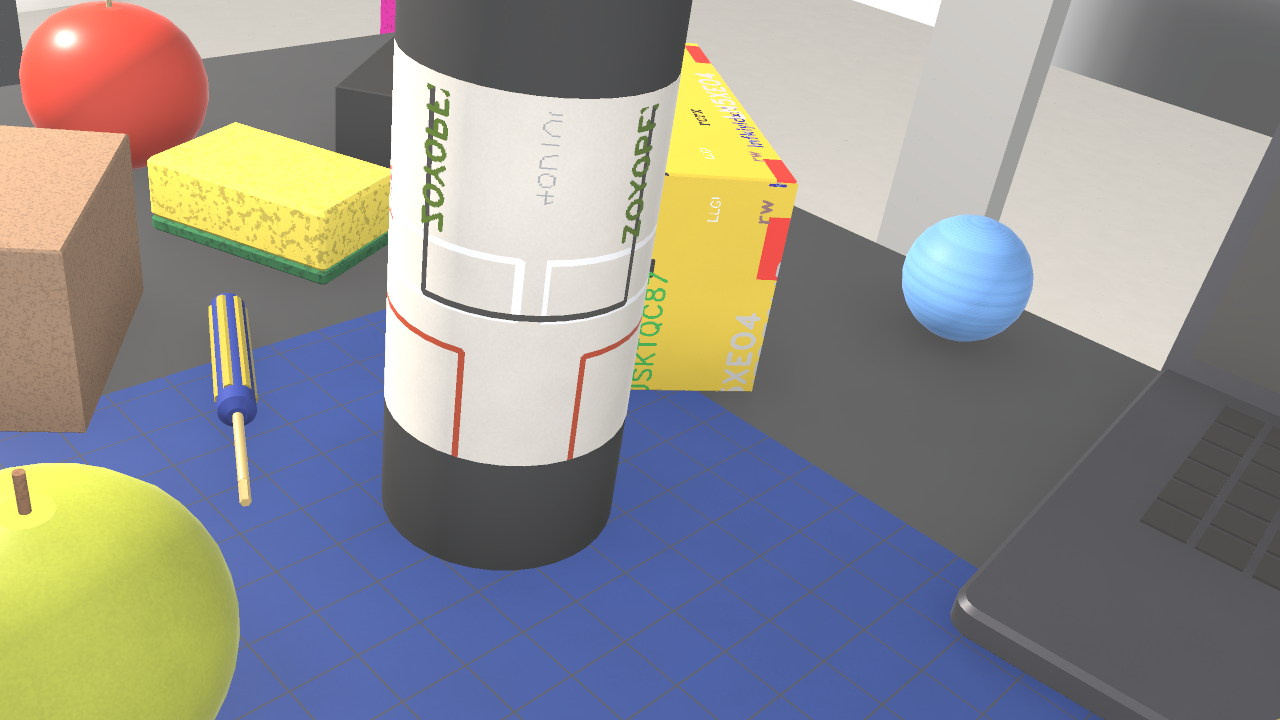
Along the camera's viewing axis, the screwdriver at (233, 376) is 0.40m out.
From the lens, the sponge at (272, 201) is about 0.48m away.
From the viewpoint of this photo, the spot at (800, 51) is 4.35m away.
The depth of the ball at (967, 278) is 0.49m.
